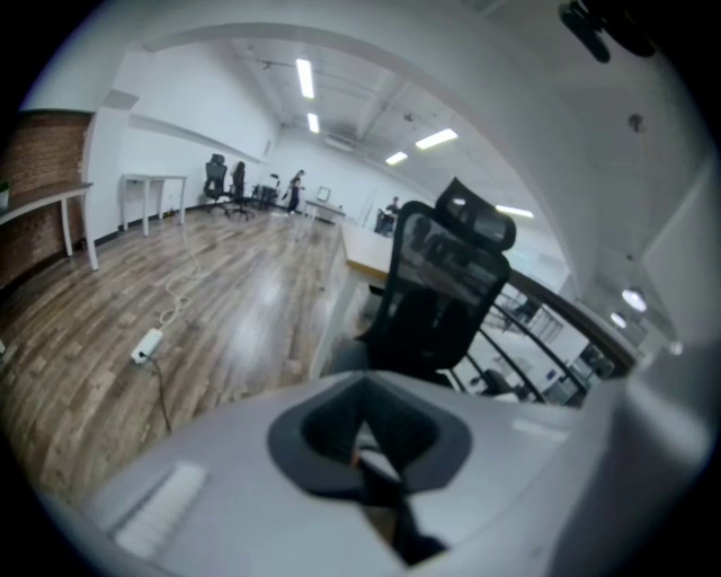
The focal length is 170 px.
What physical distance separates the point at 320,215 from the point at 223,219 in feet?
10.558

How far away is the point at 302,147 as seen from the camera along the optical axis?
4.332 metres

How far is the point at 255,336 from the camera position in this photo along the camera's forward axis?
958 mm

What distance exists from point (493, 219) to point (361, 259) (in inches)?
19.99

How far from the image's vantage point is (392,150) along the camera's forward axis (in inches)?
163.17

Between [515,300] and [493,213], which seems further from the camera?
[515,300]

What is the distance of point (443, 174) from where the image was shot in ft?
13.221

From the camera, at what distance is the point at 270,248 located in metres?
2.217

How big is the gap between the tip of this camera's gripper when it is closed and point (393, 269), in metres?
0.417

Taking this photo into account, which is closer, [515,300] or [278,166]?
[515,300]

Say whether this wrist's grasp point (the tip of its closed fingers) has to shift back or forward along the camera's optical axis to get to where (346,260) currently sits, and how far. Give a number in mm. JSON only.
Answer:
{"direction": "forward", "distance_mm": 435}

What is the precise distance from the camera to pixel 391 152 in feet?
14.019

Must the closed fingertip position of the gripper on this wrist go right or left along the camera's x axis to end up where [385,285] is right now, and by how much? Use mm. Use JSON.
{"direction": "right", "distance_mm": 68}

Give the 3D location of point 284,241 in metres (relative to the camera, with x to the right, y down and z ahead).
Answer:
(-1.287, -0.809, 2.655)

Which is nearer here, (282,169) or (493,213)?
(493,213)

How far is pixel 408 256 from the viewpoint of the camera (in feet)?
1.643

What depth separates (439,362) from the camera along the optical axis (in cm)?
61.8

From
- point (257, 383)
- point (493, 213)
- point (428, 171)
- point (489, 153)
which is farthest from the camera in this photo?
point (428, 171)

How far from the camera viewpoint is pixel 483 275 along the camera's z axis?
0.547 meters

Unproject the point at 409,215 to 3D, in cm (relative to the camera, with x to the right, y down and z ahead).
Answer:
(14.6, -22.3, 47.6)

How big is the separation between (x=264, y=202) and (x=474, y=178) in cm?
593.2

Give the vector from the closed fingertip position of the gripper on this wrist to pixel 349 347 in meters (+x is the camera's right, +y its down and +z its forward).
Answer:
(-0.033, 0.078, 0.259)

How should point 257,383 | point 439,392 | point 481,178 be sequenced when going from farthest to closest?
point 481,178 > point 257,383 > point 439,392

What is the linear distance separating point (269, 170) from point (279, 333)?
5870 mm

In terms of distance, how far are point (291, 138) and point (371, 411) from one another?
6.809 m

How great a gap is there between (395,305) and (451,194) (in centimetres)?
38.6

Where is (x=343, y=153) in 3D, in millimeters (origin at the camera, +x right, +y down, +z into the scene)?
(-572, -4368, 4563)
